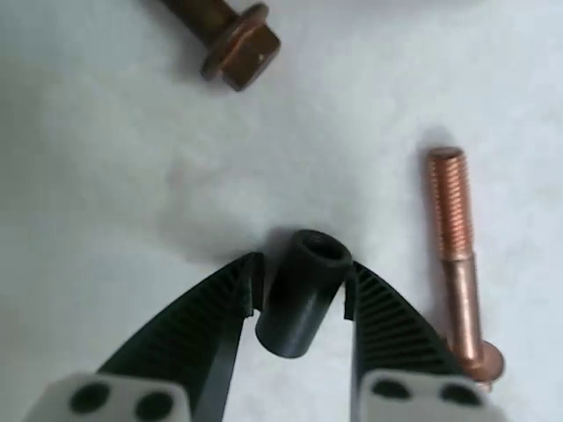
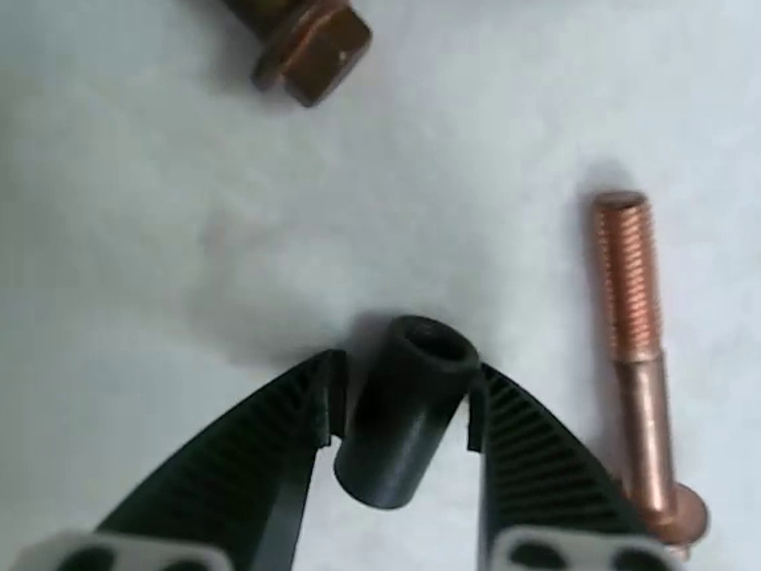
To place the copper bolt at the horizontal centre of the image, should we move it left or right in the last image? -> Left
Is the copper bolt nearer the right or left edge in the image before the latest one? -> Right
